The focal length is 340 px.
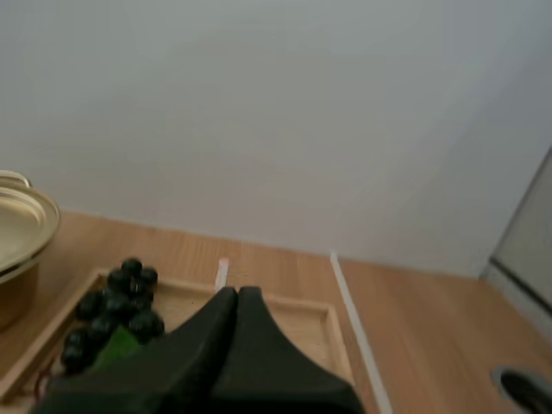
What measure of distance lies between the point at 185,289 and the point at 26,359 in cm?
14.3

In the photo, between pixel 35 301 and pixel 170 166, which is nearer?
pixel 35 301

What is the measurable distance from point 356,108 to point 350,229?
7.11 inches

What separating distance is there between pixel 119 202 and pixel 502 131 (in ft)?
1.80

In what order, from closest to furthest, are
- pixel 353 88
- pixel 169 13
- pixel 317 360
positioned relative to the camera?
pixel 317 360 → pixel 169 13 → pixel 353 88

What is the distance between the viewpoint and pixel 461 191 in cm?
49.3

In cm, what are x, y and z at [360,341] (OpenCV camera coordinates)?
(9.1, 14.5, 36.6)

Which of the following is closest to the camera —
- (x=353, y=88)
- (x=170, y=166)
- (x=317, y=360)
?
(x=317, y=360)

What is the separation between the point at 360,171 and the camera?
18.64 inches

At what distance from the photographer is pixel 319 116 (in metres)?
0.44

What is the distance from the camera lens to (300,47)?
403 mm

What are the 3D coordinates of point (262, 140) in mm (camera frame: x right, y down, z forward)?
(-21, -94, 450)

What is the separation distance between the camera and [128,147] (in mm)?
448

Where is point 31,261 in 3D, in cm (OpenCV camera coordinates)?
(-20.3, 4.2, 27.2)

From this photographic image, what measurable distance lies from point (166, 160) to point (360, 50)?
0.951ft

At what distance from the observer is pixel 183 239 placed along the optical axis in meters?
0.48

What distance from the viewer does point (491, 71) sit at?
1.387 feet

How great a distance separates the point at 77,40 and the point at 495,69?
51.6cm

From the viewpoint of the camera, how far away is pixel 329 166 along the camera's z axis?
46.9cm

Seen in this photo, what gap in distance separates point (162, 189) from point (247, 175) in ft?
0.41

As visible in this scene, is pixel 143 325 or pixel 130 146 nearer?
pixel 143 325

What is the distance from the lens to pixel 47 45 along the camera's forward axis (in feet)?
1.28
